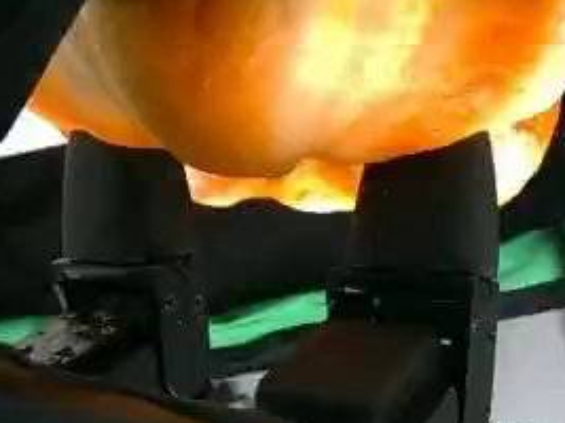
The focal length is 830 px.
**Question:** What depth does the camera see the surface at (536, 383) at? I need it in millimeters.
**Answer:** 1499

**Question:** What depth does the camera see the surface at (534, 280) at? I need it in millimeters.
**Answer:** 804

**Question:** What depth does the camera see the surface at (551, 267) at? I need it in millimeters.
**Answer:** 777

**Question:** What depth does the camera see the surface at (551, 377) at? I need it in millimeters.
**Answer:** 1500

